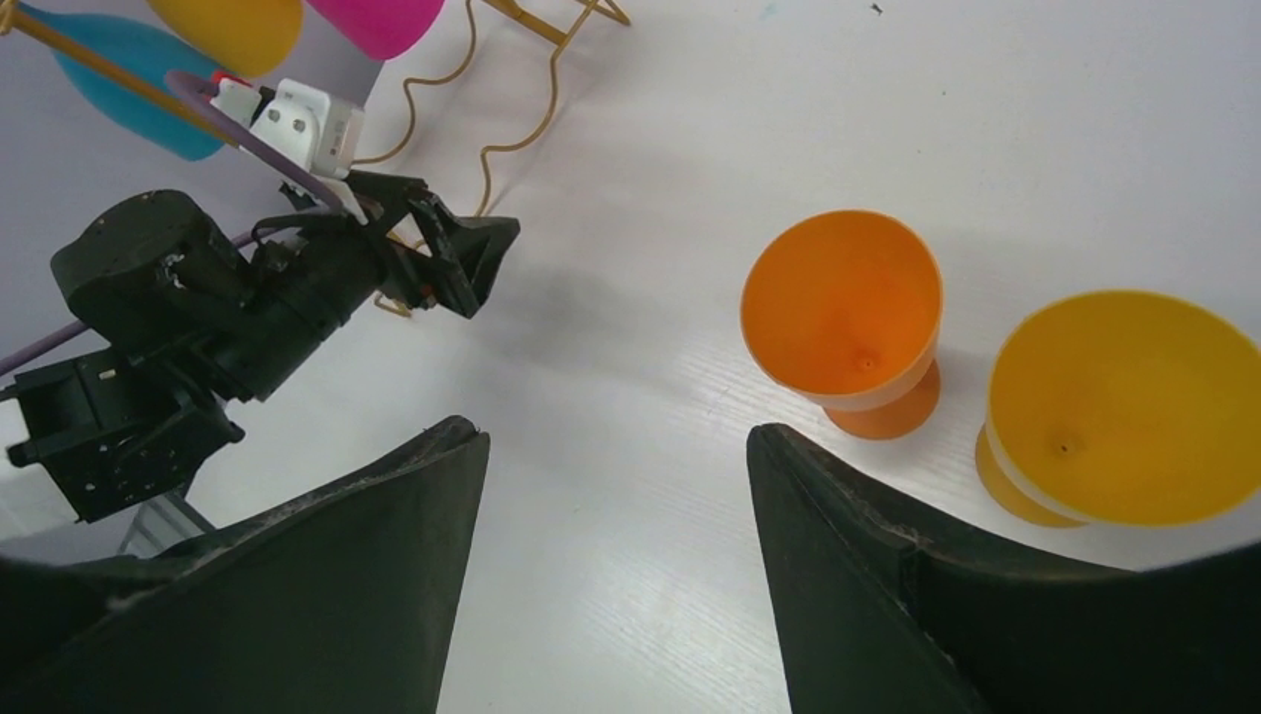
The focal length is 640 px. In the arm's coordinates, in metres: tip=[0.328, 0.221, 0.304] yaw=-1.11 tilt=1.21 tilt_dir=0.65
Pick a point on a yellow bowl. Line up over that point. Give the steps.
Yellow bowl: pixel (1123, 420)
Where the gripper would land: (830, 503)
Gap right in the picture ≈ 0.143 m
Gap up in the picture ≈ 0.028 m
Picture right, in the arm's axes = (cos(yaw), sin(yaw)) = (cos(-1.11), sin(-1.11)) = (0.445, -0.896)
Picture up, in the arm's axes = (-sin(yaw), cos(yaw)) = (0.896, 0.445)
Move = gap right × picture right + gap up × picture up = 0.143 × (0.445, -0.896) + 0.028 × (0.896, 0.445) = (0.089, -0.116) m
New position = tip + move = (0.328, 0.221) + (0.089, -0.116) = (0.417, 0.105) m
Distance to move = √(0.089² + (-0.116)²) = 0.146 m
Lined up already (within 0.02 m)? 0.146 ≥ 0.02, so no
